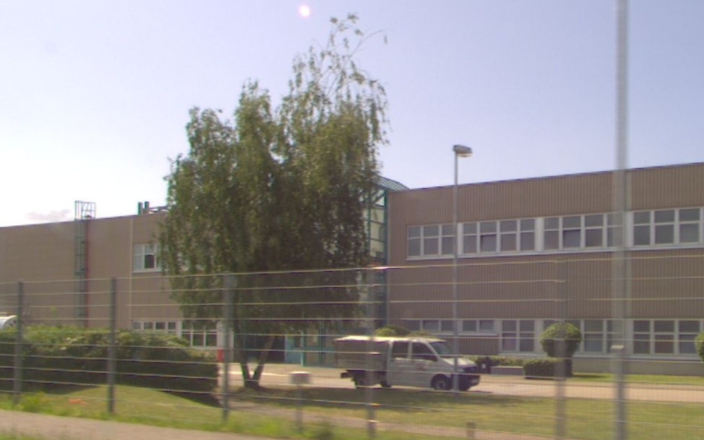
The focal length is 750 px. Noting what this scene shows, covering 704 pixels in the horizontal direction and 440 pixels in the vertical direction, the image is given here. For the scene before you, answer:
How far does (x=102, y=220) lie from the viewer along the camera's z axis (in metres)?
62.0

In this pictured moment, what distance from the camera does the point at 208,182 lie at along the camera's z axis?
79.9 feet

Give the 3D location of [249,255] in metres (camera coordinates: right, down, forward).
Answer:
(-2.93, 1.05, 23.22)

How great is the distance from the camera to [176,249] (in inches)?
1024

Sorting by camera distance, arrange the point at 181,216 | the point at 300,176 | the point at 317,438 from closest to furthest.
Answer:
the point at 317,438 → the point at 300,176 → the point at 181,216

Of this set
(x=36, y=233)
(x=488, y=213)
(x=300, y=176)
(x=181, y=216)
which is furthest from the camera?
(x=36, y=233)

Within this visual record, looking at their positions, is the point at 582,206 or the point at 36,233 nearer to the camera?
the point at 582,206

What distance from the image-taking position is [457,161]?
2421cm

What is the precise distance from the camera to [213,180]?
25.5m

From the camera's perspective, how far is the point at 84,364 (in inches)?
745

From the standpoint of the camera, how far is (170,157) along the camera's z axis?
999 inches

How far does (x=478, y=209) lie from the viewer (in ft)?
141

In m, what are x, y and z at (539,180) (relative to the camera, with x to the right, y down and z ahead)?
(10.28, -2.17, 40.92)

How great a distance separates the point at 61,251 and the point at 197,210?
4422 cm

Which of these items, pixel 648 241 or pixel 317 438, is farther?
pixel 648 241

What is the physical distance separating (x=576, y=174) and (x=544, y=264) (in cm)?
495

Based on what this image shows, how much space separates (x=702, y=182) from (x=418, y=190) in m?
16.6

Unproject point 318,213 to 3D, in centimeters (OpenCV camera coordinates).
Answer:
(-103, -19, 2635)

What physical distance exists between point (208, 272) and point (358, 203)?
5.12m

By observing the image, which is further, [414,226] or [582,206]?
[414,226]

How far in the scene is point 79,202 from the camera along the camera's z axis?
62755 mm

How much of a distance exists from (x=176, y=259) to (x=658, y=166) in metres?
24.2

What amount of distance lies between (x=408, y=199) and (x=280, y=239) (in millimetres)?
22753
